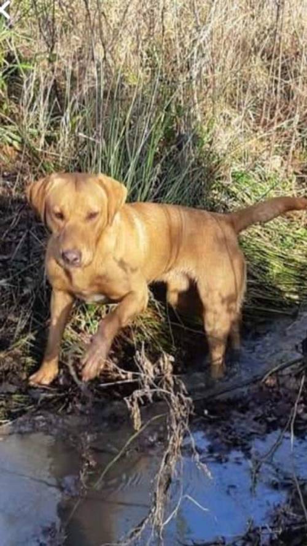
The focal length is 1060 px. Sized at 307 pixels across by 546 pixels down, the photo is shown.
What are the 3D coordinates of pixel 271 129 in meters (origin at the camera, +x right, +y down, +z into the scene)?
(0.93, -1.13, 8.35)

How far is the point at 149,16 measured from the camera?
708cm

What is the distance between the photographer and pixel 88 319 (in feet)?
20.2

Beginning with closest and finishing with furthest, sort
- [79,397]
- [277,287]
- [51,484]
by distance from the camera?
1. [51,484]
2. [79,397]
3. [277,287]

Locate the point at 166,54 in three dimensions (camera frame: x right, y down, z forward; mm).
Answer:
(90, -1487, 7223)

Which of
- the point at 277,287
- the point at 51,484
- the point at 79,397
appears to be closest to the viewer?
the point at 51,484

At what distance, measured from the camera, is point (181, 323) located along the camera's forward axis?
6.39m

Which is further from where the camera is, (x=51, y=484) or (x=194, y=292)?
(x=194, y=292)

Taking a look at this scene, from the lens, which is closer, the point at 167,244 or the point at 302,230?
the point at 167,244

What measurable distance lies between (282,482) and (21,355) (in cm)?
189

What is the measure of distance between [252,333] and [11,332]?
58.6 inches

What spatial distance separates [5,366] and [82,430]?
787 millimetres

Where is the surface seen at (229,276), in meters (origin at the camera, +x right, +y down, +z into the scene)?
(0.43, 0.02, 5.98)

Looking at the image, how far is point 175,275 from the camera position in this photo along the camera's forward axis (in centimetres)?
600

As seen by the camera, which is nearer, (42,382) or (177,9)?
(42,382)

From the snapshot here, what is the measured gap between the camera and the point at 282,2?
7984 millimetres

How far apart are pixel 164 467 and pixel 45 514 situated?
0.83m

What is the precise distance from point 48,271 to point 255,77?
11.5ft

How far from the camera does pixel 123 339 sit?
6.09 meters

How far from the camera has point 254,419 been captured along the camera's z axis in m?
5.24

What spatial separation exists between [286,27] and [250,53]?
58cm

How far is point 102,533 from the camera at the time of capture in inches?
161

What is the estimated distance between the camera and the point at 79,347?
5.93 m
